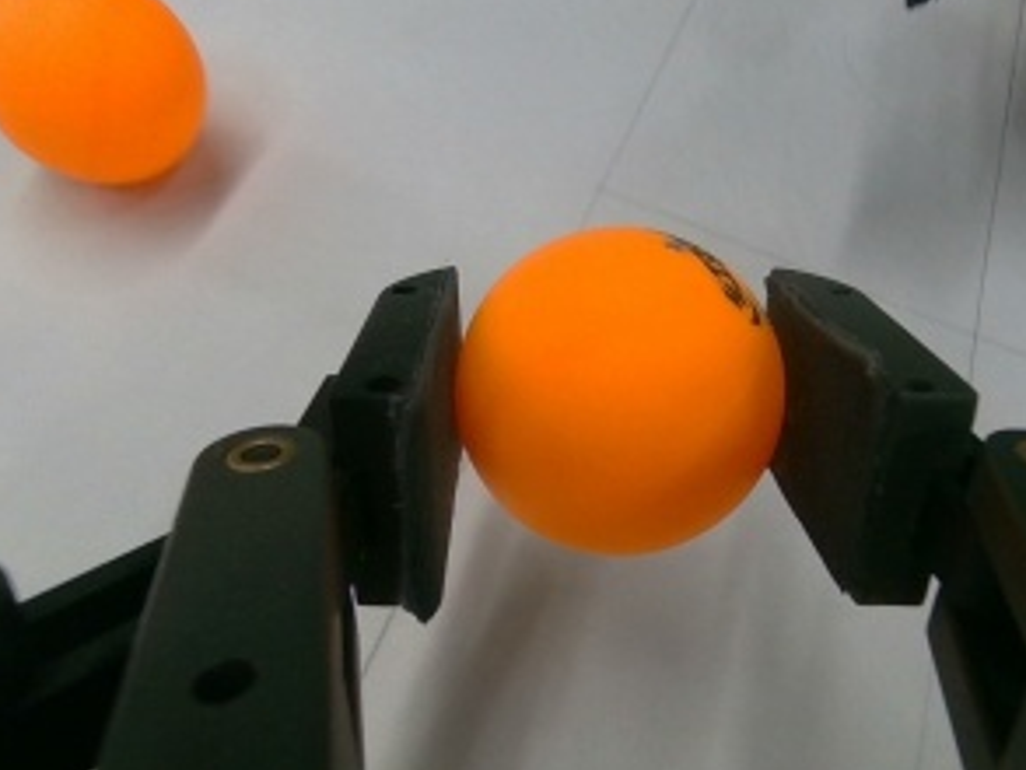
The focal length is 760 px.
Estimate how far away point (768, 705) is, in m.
0.130
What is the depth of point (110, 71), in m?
0.137
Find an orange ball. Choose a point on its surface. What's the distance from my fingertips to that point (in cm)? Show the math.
Where the fingertips would meet: pixel (596, 366), depth ≈ 10.8 cm
Orange ball: pixel (621, 390), depth ≈ 7.0 cm
Forward = object depth - fingertip depth = 7.0 - 10.8 = -3.8 cm
Right of the fingertips ≈ 0.1 cm
Down from the fingertips ≈ 0.4 cm
Distance = sqrt(forward^2 + right^2 + down^2) = sqrt((-3.8)^2 + 0.1^2 + 0.4^2) = 3.8 cm
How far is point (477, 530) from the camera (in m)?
0.138
